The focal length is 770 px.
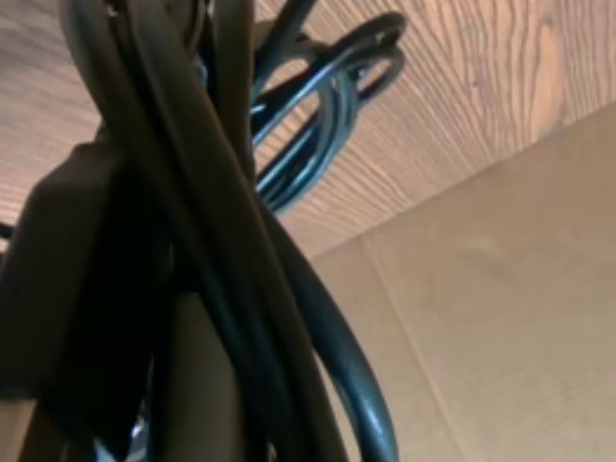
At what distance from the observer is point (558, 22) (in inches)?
20.36

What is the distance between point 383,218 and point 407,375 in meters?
0.165

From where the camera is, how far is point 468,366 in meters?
0.760

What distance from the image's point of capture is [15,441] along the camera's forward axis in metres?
0.093

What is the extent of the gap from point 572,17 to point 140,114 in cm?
49.7

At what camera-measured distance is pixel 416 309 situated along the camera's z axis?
0.788m

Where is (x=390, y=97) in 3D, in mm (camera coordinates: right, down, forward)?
(58, -91, 529)

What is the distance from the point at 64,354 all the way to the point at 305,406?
3.5 cm

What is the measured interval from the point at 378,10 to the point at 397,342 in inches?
17.43

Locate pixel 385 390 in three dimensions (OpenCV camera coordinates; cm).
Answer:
(8.2, 16.6, 78.8)

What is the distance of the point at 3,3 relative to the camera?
311mm

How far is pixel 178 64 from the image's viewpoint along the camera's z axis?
0.089m

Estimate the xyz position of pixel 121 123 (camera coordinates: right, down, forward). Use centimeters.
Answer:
(-2.1, -1.2, 8.8)

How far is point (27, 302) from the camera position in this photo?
99 millimetres

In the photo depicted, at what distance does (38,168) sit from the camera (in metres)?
0.435

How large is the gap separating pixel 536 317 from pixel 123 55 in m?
0.703

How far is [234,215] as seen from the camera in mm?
82
